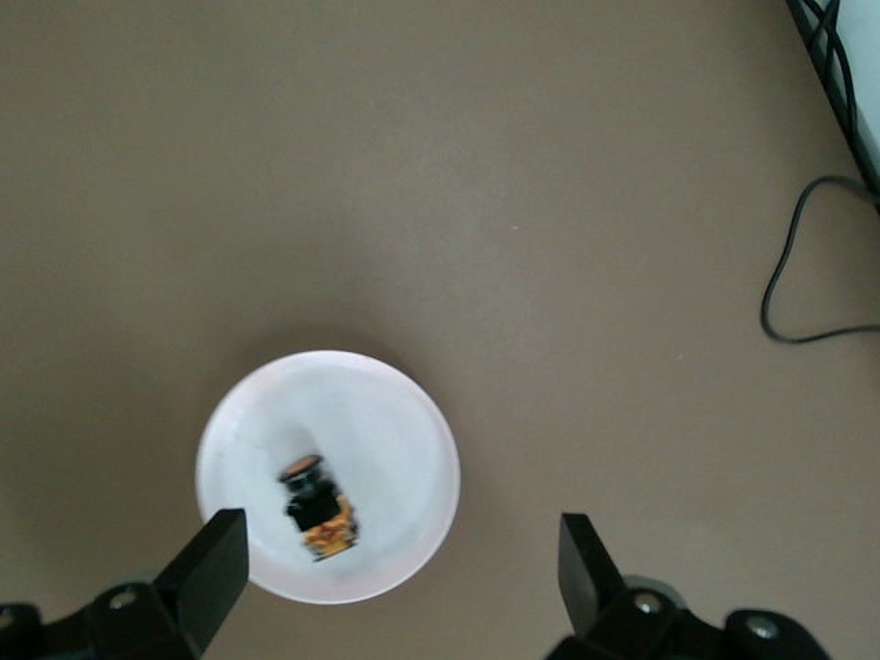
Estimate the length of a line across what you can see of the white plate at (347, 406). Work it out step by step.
Actual span ≈ 18.5 cm
Edge pixels: (251, 374), (408, 576)
Span in pixels = sqrt((408 - 251)^2 + (576 - 374)^2) = 256 px
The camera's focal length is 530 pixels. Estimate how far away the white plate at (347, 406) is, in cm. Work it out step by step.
Depth = focal length * actual span / span in pixels = 530 * 18.5 / 256 = 38.3 cm
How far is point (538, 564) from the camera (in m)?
0.408
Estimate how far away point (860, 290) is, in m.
0.407
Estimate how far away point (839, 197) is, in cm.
40.1
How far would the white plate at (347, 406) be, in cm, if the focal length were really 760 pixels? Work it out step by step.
Depth = focal length * actual span / span in pixels = 760 * 18.5 / 256 = 54.9 cm
